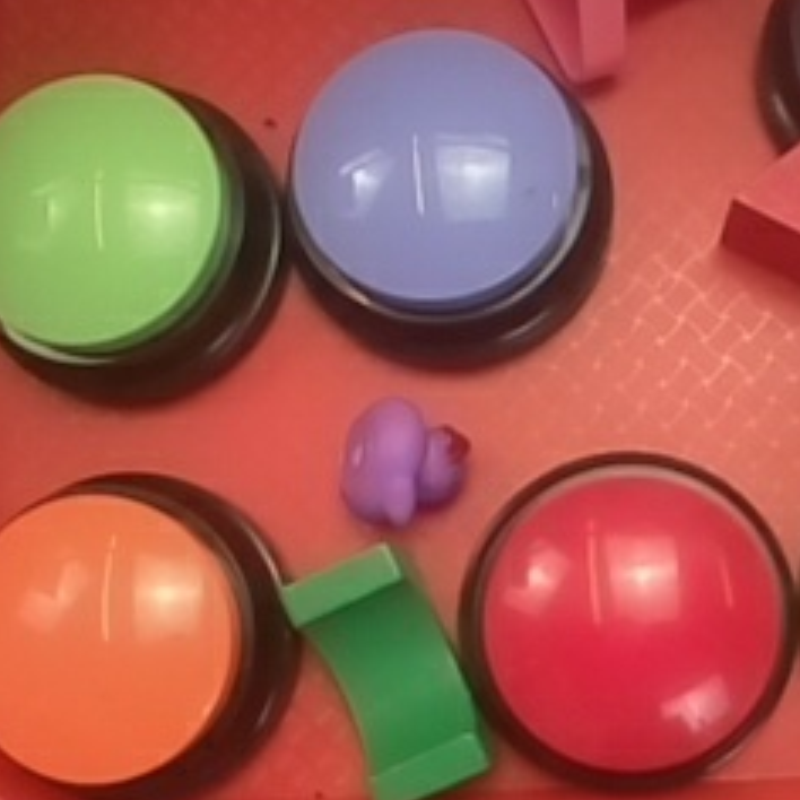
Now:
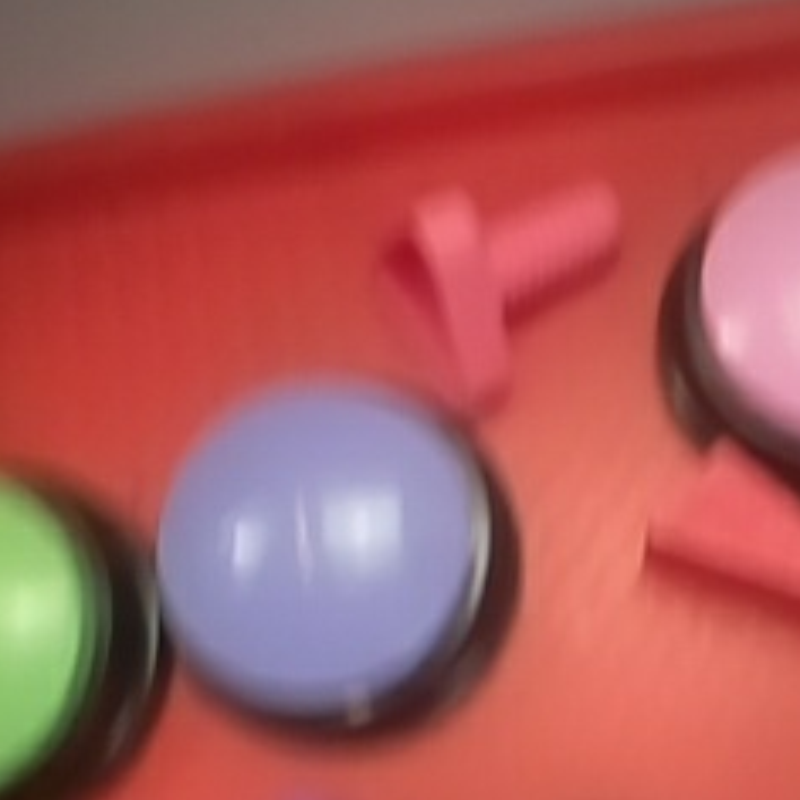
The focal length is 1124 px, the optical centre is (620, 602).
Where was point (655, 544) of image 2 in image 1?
[734, 223]
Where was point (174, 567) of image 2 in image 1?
[303, 181]
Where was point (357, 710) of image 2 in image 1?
[453, 327]
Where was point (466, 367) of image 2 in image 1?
[584, 43]
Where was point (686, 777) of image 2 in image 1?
[731, 436]
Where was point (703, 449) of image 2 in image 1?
[786, 150]
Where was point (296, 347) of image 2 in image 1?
[431, 9]
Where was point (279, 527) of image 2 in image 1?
[399, 159]
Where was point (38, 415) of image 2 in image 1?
[188, 41]
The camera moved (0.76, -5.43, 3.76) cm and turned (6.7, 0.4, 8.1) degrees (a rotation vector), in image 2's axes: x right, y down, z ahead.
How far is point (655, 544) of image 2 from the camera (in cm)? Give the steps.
In image 1: (734, 223)
Lens distortion: small
Without the rotation = (734, 223) rotated by (-6.7, -0.4, -8.1) degrees = (679, 353)
Disparity in y = 353 - 544 = -191 px
Pixels from centre = 353 - 602 = -249 px
Depth = (focal length · move down - pixels from centre · move ahead) / disparity = (1124 · (-5.43) - (-249) · 3.76) / (-191) = (-6103.32 - (-936.24)) / (-191) = -5167.08 / (-191) = 27.1 cm
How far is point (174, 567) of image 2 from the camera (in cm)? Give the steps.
In image 1: (303, 181)
Lens distortion: small
Without the rotation = (303, 181) rotated by (-6.7, -0.4, -8.1) degrees = (260, 371)
Disparity in y = 371 - 567 = -196 px
Pixels from centre = 371 - 602 = -231 px
Depth = (focal length · move down - pixels from centre · move ahead) / disparity = (1124 · (-5.43) - (-231) · 3.76) / (-196) = (-6103.32 - (-868.56)) / (-196) = -5234.76 / (-196) = 26.7 cm
